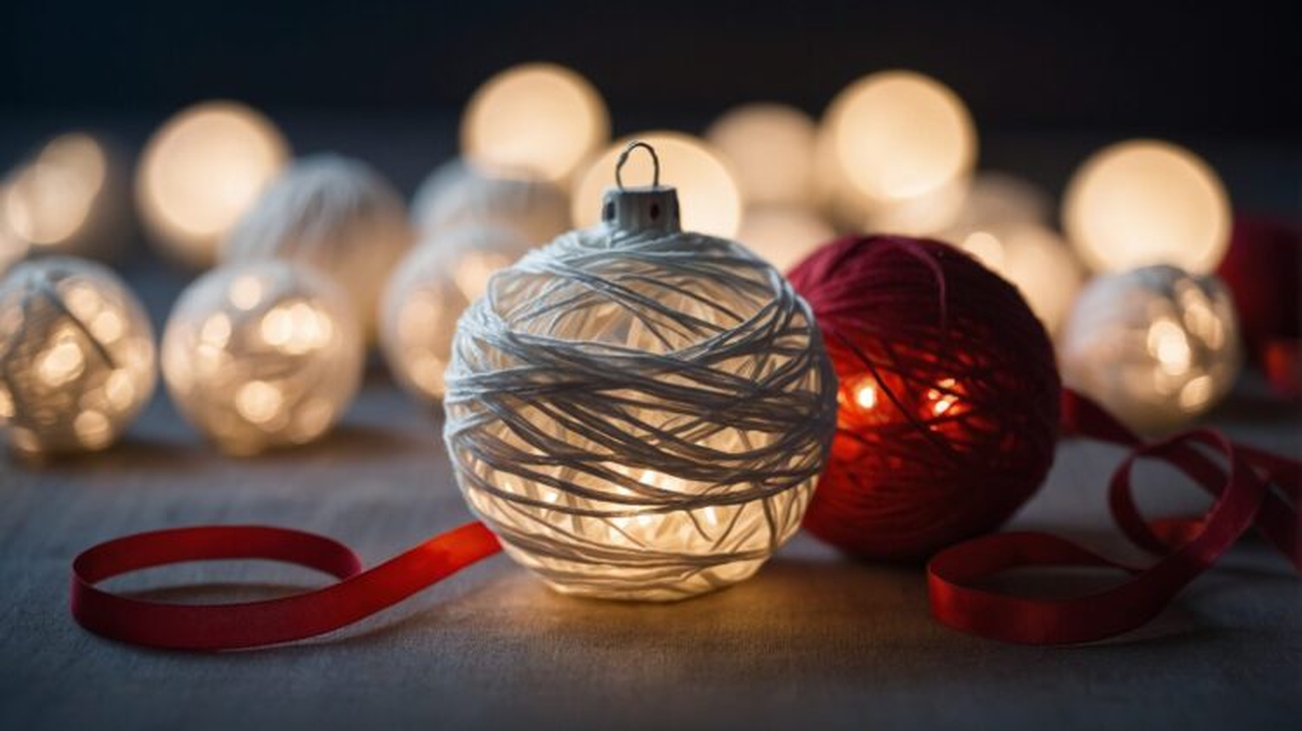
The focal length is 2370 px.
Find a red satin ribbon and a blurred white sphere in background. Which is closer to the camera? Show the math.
Red satin ribbon: pixel (259, 613), depth: about 51.7 cm
Blurred white sphere in background: pixel (328, 226), depth: about 73.4 cm
Compare the depths: 51.7 < 73.4
Answer: red satin ribbon
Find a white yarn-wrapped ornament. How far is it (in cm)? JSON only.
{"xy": [639, 407], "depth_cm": 49.3}
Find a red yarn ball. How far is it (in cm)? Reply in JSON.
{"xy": [926, 396], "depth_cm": 53.3}
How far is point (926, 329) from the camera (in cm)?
53.5
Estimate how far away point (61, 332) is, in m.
0.624
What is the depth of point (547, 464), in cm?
49.8
